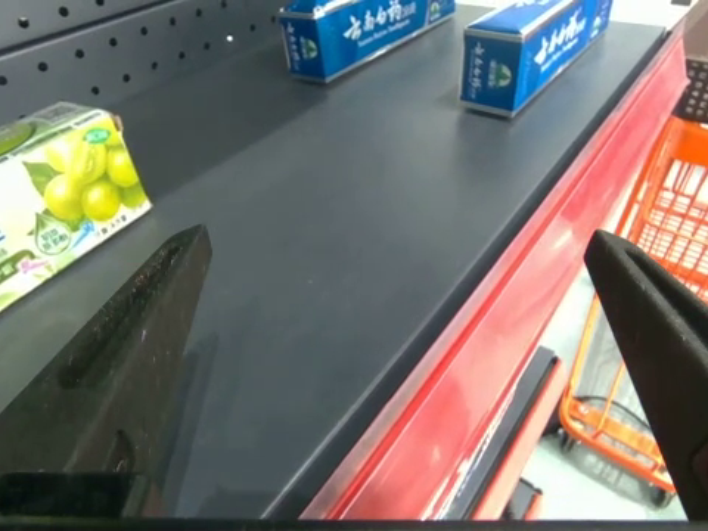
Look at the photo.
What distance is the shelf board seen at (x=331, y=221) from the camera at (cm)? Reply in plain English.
That's 21.7 cm.

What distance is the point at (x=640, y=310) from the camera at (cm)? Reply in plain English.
That's 10.0 cm.

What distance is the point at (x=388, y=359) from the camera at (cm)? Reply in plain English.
That's 16.2 cm.

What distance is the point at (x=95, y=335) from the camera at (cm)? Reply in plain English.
That's 8.7 cm.

